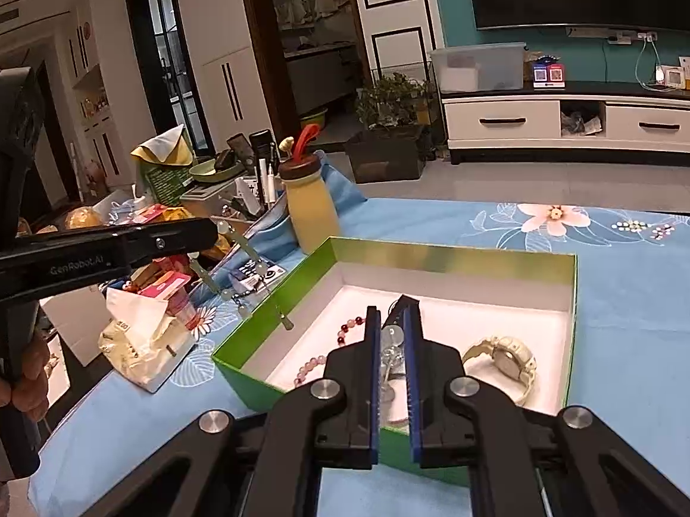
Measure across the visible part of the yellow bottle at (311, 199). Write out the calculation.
Actual size ≈ 6.4 cm
Edges: (288, 207), (329, 194)
Apparent size = √((329 - 288)² + (207 - 194)²) = 43 px
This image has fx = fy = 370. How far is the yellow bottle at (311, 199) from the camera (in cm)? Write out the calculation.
Distance = focal length · actual size / apparent size = 370 · 6.4 / 43 = 55.1 cm
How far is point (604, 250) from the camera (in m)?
0.42
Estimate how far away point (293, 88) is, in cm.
298.1
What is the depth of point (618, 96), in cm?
146.8
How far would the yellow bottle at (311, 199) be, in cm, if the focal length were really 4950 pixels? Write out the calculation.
Distance = focal length · actual size / apparent size = 4950 · 6.4 / 43 = 736.7 cm
